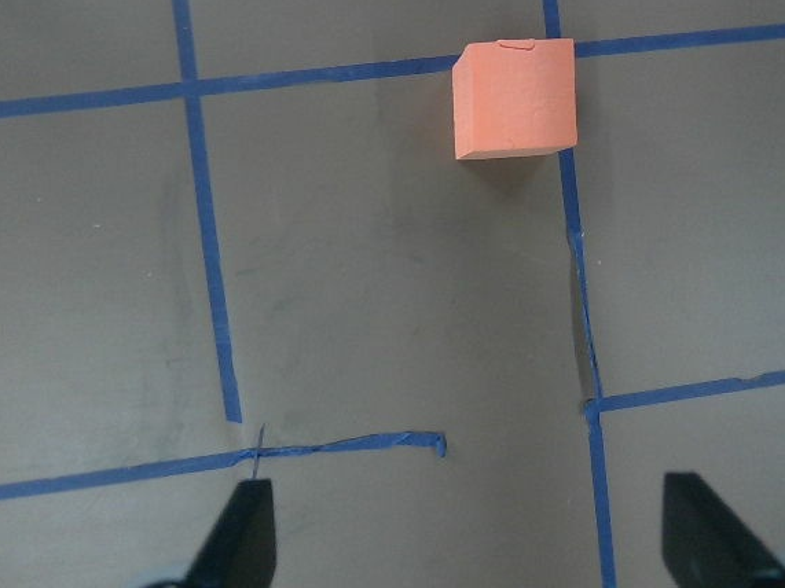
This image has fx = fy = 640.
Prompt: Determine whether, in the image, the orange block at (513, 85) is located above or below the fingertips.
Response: In the image, the orange block at (513, 85) is above the fingertips.

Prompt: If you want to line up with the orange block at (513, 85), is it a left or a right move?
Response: Right.

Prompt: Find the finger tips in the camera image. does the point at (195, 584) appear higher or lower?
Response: The point at (195, 584) is lower in the camera image.

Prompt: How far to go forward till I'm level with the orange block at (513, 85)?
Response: Roughly 213 millimeters ahead of the tips.

